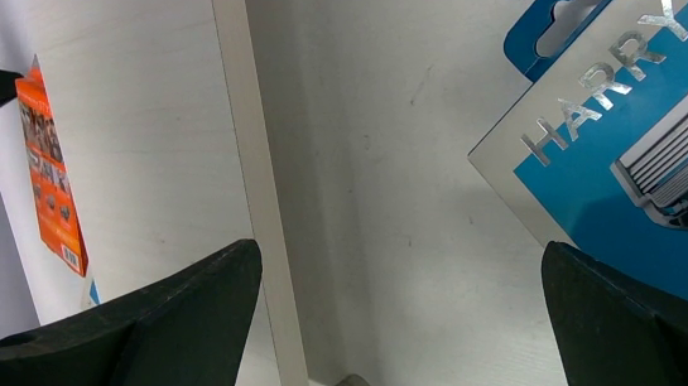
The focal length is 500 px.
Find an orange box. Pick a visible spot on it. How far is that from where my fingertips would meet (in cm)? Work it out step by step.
Where the fingertips would meet: at (391, 243), depth ≈ 14.9 cm
Orange box: at (59, 230), depth ≈ 48.5 cm
Forward = object depth - fingertip depth = 48.5 - 14.9 = 33.6 cm
Right of the fingertips ≈ -33.4 cm
Down from the fingertips ≈ 3.0 cm
Straight-line distance = √(forward² + right² + down²) = √(33.6² + (-33.4)² + 3.0²) = 47.5 cm
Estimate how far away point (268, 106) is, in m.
0.286
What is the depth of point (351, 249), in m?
0.272
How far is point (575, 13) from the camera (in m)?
0.158
